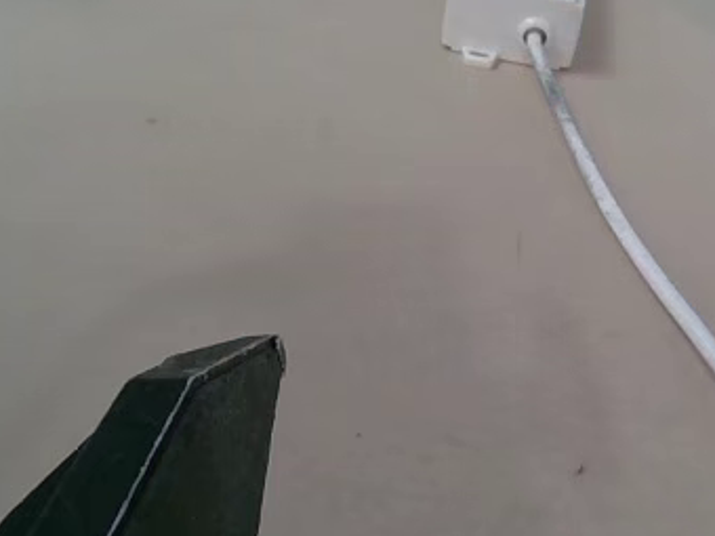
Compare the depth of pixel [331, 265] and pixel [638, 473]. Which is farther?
pixel [331, 265]

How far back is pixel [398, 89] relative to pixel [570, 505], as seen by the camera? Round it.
~0.12 meters

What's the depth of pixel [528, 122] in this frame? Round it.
~0.33 meters

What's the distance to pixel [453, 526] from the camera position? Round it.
~0.21 meters

